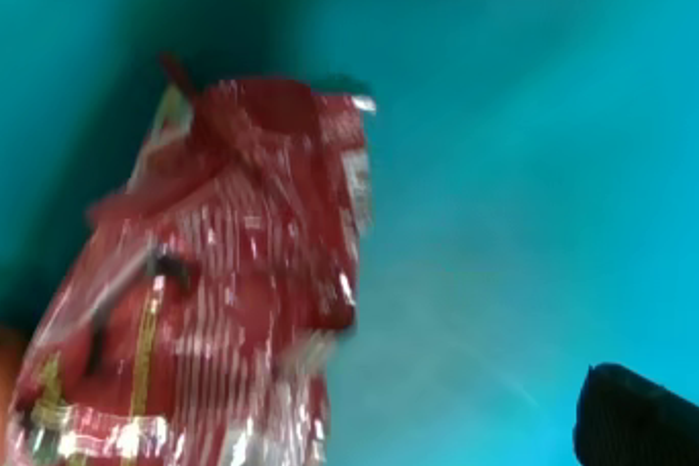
Let me know the depth of the wrapper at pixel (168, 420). Tell me briefly.
=> Around 14.0 cm.
Sideways, where's the wrapper compared to the fingertips? Answer in a sentence.
=> It's 1.9 cm left.
Find the gripper-frame vertical offset from the pointing axis to the wrapper. Tell me briefly.
=> 4.0 cm down relative to the gripper axis.
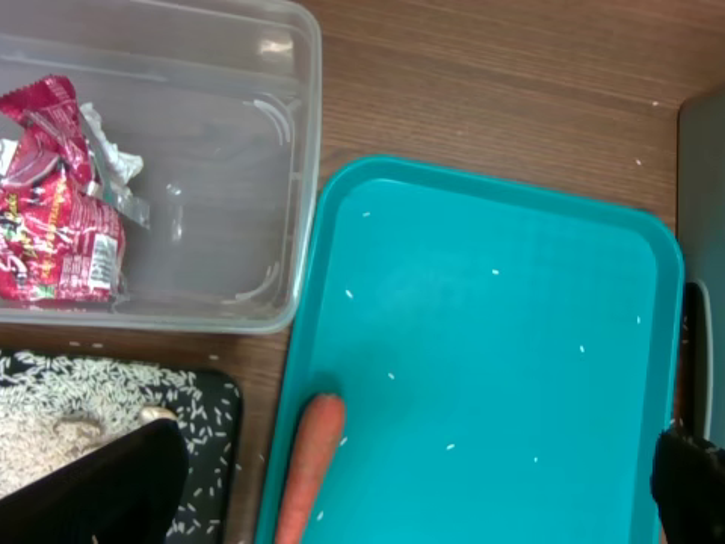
Let me know the depth of the teal tray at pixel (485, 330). Tell me briefly.
=> Around 38.4 cm.
Sideways, where's the carrot compared to the fingertips? Answer in a sentence.
=> It's 6.5 cm left.
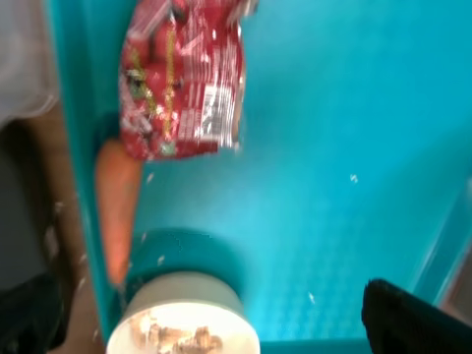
Let me know the depth of the teal tray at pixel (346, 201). Tell me briefly.
=> Around 24.7 cm.
Sideways, where's the carrot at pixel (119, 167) compared to the fingertips? Answer in a sentence.
=> It's 5.7 cm left.
